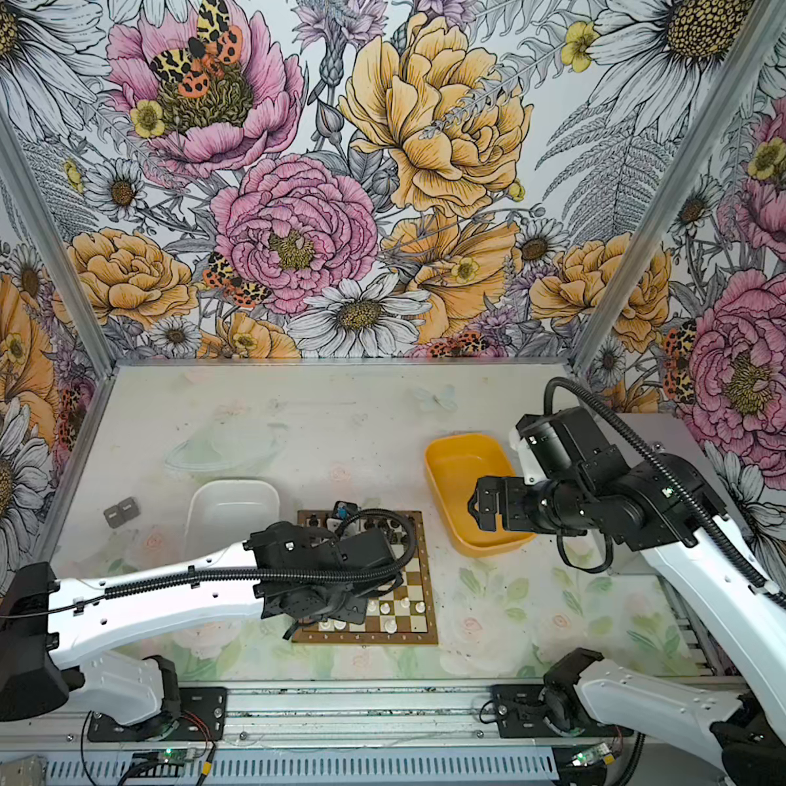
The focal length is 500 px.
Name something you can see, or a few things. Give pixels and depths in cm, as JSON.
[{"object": "aluminium base rail", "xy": [262, 715], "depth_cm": 76.6}, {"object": "small grey bracket", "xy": [128, 509], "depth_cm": 96.0}]
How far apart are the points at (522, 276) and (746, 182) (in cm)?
39.2
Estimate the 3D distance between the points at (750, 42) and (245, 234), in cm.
87.6
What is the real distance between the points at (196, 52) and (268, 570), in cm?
80.0
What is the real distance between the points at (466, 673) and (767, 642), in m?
0.483
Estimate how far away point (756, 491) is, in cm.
78.5
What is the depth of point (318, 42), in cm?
78.7
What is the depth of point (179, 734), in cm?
72.8
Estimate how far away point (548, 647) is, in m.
0.818
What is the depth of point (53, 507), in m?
1.033
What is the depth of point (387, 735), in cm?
74.3
